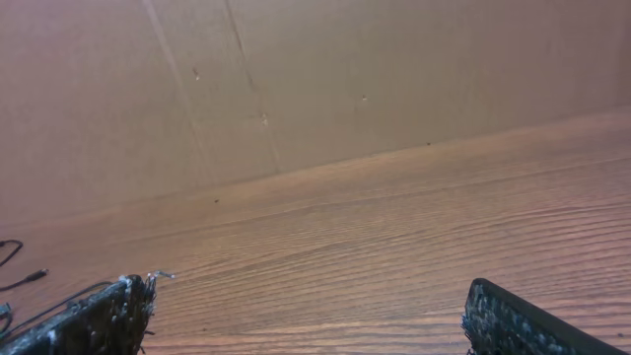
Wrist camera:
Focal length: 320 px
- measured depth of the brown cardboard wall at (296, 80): 0.578 m
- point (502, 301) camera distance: 0.079 m
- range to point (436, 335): 0.265 m
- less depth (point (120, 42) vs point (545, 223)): point (545, 223)
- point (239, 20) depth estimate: 0.544 m
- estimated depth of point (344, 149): 0.626 m
